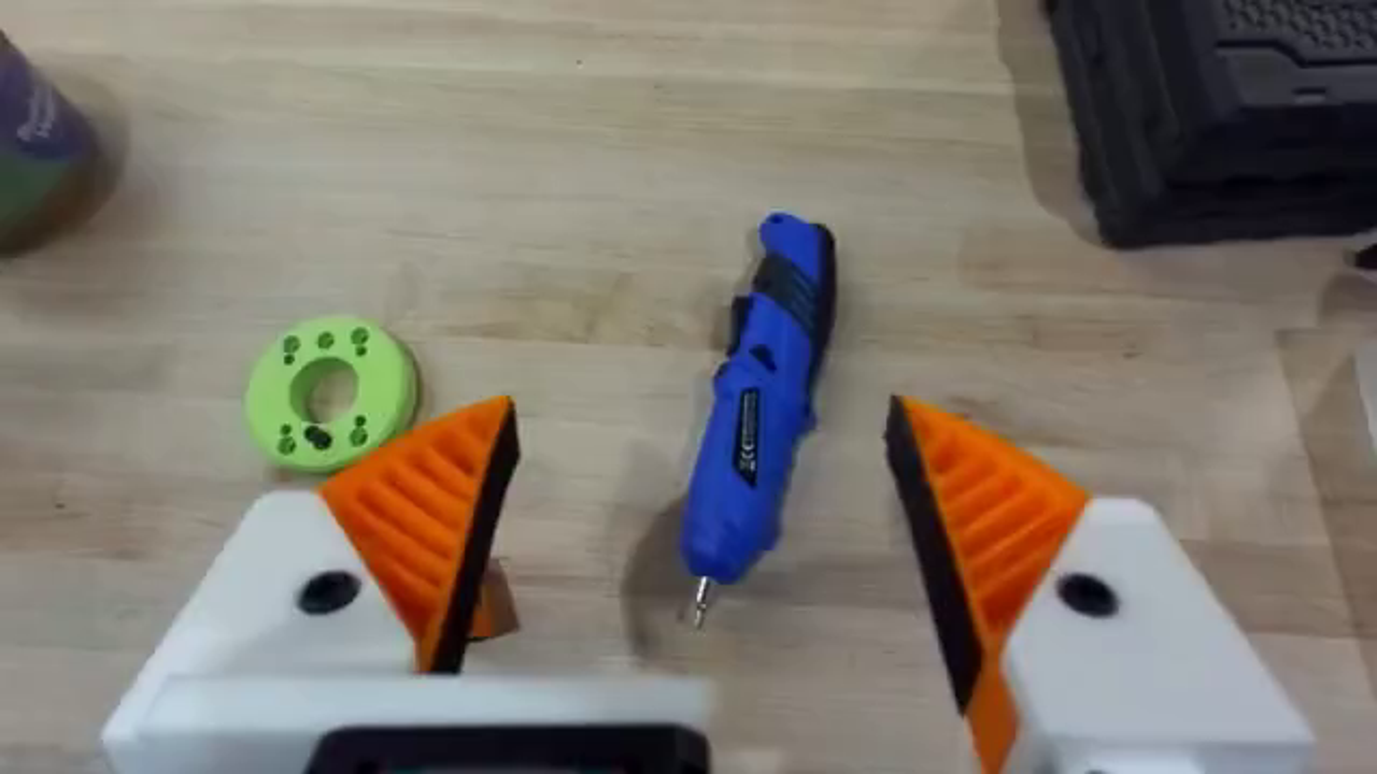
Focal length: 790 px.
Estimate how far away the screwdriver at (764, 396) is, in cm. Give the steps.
Real size ≈ 20.0 cm
Opposite edges: (722, 584), (805, 221)
Size in the image = √((805 − 722)² + (584 − 221)²) = 372 px
Distance from the camera = focal length × real size / size in the image = 790 × 20.0 / 372 = 42.5 cm
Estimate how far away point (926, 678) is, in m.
0.404
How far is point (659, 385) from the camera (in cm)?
45.0
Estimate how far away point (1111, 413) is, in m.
0.442
